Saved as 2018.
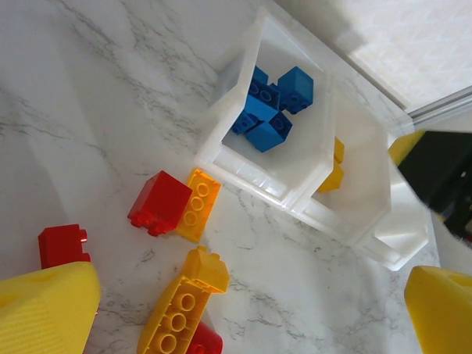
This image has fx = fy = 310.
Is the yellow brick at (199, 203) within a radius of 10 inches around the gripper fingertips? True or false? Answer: true
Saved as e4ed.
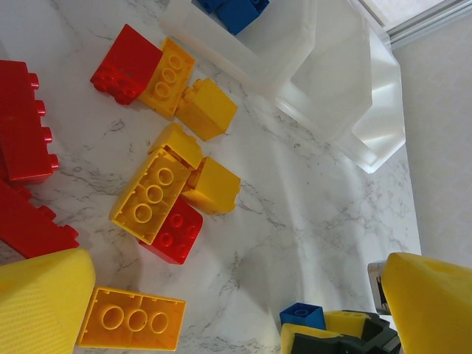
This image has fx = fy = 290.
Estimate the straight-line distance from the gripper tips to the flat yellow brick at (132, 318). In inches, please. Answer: 4.9 inches
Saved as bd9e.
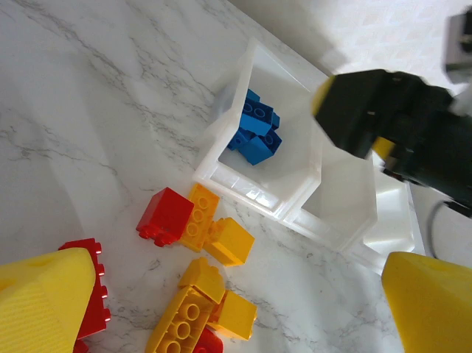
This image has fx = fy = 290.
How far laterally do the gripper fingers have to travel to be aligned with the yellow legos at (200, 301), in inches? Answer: 1.3 inches to the left
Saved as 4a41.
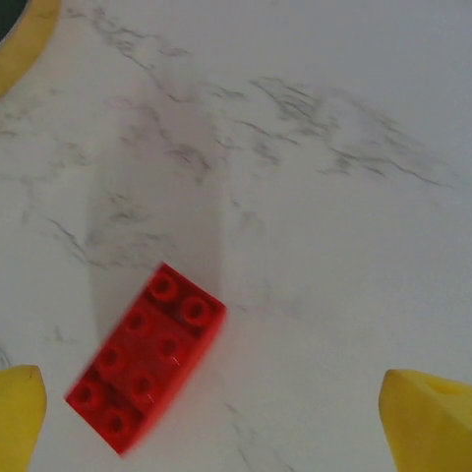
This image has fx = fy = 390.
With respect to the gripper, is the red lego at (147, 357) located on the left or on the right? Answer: left
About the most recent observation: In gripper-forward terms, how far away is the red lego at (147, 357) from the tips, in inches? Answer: 1.6 inches
